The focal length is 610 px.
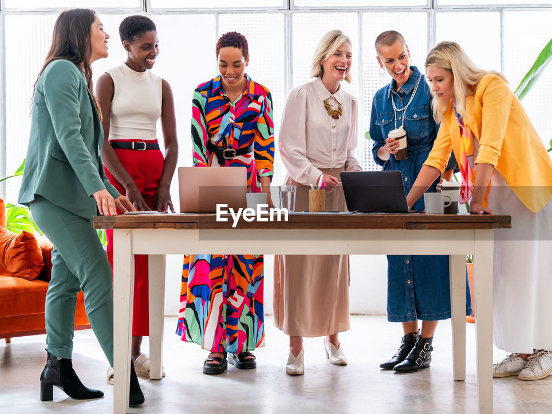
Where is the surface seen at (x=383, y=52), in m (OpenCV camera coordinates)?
(0.52, -0.75, 2.95)

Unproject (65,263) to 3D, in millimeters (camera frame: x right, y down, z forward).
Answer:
(-841, 227, 2486)

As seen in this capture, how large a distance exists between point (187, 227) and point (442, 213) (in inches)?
37.0

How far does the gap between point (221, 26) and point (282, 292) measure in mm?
2958

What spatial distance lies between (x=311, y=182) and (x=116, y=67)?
108cm

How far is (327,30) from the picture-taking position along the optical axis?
5.16m

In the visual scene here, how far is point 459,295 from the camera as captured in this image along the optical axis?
2.69 m

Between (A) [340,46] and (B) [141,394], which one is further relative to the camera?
(A) [340,46]

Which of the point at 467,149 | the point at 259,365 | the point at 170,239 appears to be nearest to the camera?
the point at 170,239

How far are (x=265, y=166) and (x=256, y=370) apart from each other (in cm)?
103

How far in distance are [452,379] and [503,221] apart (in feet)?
3.36

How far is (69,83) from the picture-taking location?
2.34 m

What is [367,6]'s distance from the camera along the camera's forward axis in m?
5.14

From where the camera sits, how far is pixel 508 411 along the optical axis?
230 cm

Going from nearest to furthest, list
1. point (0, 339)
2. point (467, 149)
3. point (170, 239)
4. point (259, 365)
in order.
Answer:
point (170, 239), point (467, 149), point (259, 365), point (0, 339)

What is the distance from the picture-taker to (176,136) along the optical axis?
121 inches

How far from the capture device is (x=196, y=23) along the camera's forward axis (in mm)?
5208

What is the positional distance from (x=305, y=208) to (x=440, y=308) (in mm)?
833

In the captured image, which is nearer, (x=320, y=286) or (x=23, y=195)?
(x=23, y=195)

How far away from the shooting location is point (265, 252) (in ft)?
7.12

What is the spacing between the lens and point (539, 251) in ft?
8.74

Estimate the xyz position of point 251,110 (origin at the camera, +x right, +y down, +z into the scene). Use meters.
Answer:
(-0.12, -0.47, 2.99)
